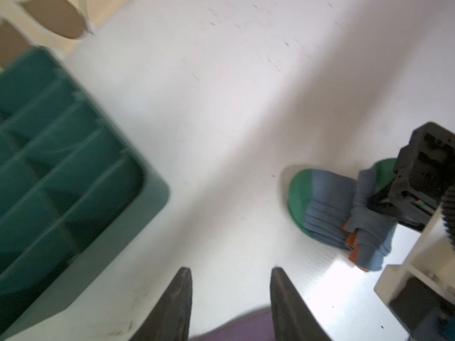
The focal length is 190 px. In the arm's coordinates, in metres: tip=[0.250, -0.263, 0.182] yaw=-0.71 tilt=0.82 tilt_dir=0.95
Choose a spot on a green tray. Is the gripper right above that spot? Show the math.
Green tray: at (107, 266)
Where the gripper would land: (243, 258)
Error right in the picture ≈ -0.193 m
Error up in the picture ≈ -0.009 m
Picture right, in the arm's axes = (cos(yaw), sin(yaw)) = (cos(-0.71), sin(-0.71)) = (0.758, -0.652)
Picture up, in the arm's axes = (-sin(yaw), cos(yaw)) = (0.652, 0.758)
Move = error right × picture right + error up × picture up = -0.193 × (0.758, -0.652) + (-0.009) × (0.652, 0.758) = (-0.152, 0.119) m
New position = tip + move = (0.250, -0.263) + (-0.152, 0.119) = (0.098, -0.144) m
Distance to move = √((-0.152)² + 0.119²) = 0.193 m
Lined up (within 0.02 m)? 0.193 ≥ 0.02, so no
